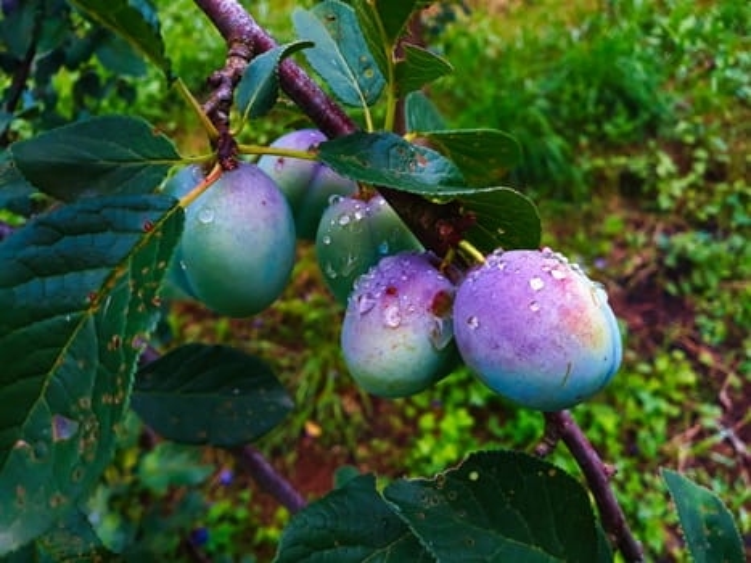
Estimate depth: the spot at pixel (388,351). It's roughly 326mm from the lens.
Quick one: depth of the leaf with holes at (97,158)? I'd say 298mm.
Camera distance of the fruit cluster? About 326mm.
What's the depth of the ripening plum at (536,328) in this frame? About 308mm.
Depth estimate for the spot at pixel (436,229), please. Maybe 328mm.
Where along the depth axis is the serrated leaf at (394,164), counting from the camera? 310mm, roughly.
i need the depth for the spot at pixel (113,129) Estimated at 301mm.
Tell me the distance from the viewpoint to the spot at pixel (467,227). It's 329mm away.
